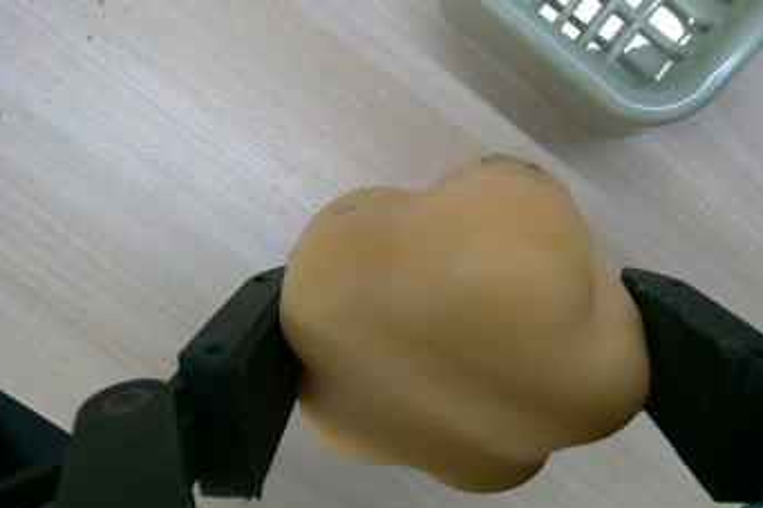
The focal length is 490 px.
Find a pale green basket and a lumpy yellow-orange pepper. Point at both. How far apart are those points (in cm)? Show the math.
Pale green basket: at (629, 61), depth ≈ 14.7 cm
Lumpy yellow-orange pepper: at (462, 325), depth ≈ 6.9 cm
Offset across the image ≈ 9.2 cm
Depth offset = 14.7 - 6.9 = 7.8 cm
Total distance = √(offset across the image² + depth offset²) = √(9.2² + 7.8²) = 12.1 cm
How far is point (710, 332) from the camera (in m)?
0.073
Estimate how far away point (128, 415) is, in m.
0.063
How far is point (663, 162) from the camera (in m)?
0.157
